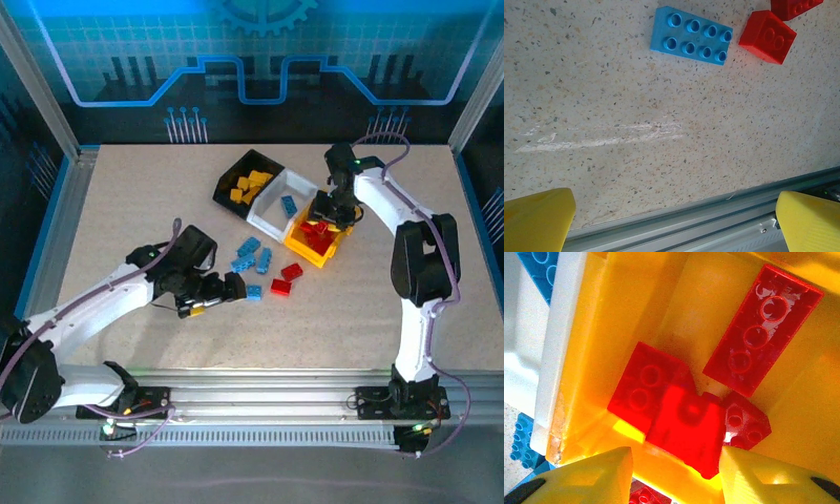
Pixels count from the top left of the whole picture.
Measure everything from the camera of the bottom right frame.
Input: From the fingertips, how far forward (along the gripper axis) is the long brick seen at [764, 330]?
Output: 3.7 cm
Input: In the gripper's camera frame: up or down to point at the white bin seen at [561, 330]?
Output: Up
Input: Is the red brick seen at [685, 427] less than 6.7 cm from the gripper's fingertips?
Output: Yes
